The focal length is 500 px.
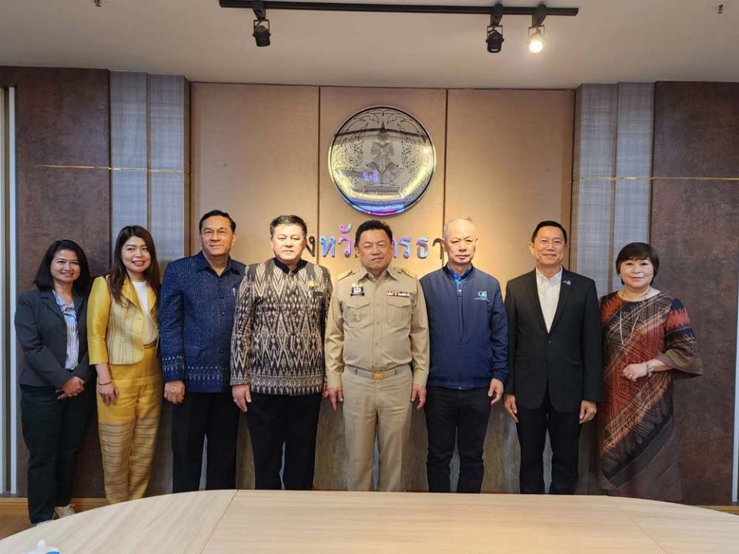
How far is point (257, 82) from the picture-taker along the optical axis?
3.49 m

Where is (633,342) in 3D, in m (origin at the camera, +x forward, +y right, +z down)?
(2.96, 1.56, 0.38)

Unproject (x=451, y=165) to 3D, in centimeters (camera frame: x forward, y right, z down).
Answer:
(353, 58, -79)

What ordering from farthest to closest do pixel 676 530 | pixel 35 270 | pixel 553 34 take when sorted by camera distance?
pixel 35 270, pixel 553 34, pixel 676 530

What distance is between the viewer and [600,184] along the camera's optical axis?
11.2 feet

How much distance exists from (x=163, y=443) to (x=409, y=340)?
1.82m

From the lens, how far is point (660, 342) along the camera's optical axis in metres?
2.93

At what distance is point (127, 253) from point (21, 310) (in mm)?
689

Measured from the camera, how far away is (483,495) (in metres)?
1.79

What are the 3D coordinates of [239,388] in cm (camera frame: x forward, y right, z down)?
(290, -75, 65)

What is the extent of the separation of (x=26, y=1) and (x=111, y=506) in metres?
2.42

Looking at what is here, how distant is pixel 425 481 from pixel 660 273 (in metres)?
2.13

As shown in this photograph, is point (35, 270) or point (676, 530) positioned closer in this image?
point (676, 530)

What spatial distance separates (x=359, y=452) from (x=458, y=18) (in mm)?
2420

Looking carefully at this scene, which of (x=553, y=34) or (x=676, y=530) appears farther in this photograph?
(x=553, y=34)

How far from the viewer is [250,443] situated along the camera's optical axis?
3404 mm

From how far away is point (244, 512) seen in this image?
1.61 m

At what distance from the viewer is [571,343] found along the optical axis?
2.97 meters

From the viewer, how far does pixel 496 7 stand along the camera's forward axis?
7.97 feet

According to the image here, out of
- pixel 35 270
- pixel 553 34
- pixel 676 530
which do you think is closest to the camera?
pixel 676 530

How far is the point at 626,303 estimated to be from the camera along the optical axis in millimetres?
3021

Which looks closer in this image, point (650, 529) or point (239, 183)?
point (650, 529)

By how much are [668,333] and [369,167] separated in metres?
2.14
